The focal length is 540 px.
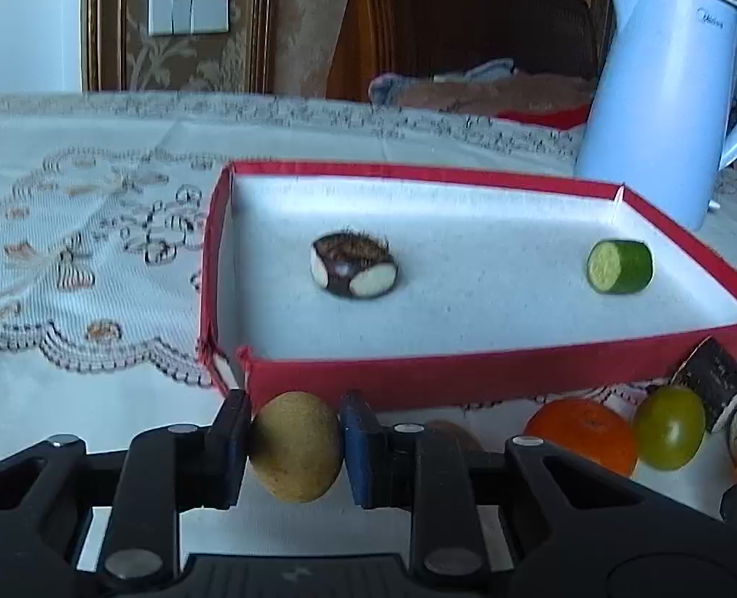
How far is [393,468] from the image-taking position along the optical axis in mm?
107

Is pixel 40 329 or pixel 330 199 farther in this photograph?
pixel 330 199

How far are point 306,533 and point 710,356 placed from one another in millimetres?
200

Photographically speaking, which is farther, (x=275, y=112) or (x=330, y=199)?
(x=275, y=112)

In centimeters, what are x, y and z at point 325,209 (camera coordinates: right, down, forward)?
(-2.8, -5.9, 35.4)

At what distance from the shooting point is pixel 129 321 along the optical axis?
235 millimetres

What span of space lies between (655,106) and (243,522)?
47.3 centimetres

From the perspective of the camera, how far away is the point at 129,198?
34.7cm

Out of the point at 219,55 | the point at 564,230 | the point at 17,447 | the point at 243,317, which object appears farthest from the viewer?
the point at 219,55

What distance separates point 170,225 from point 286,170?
82 millimetres

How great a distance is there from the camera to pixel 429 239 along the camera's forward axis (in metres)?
0.345

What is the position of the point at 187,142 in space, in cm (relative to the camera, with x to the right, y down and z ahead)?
(-16.3, -14.3, 46.3)

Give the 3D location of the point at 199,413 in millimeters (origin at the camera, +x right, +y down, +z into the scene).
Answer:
(-63, 44, 196)

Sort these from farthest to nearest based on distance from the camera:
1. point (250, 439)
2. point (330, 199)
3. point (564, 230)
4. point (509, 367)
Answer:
point (564, 230), point (330, 199), point (509, 367), point (250, 439)

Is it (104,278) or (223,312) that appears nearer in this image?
(223,312)

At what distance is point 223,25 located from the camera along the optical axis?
955 millimetres

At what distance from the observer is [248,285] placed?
0.273m

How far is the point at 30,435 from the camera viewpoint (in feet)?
0.549

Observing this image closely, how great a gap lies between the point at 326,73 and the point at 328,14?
153 millimetres

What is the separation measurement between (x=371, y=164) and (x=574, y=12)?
95.23 inches

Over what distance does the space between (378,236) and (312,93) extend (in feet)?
3.467

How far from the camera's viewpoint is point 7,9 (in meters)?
0.671

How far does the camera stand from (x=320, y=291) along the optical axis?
280mm
